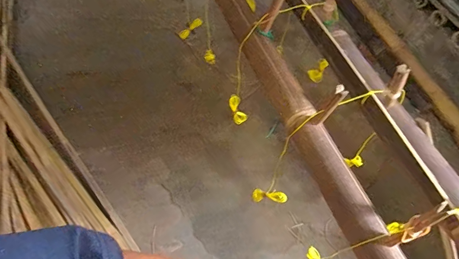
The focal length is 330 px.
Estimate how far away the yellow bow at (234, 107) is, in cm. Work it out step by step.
Endpoints: (231, 95), (242, 123)
Real size ≈ 7.1 cm
Size in pixels = √((242 − 231)² + (123 − 95)²) = 30 px
Distance = focal length × real size ÷ size in pixels = 330 × 7.1 ÷ 30 = 78.1 cm
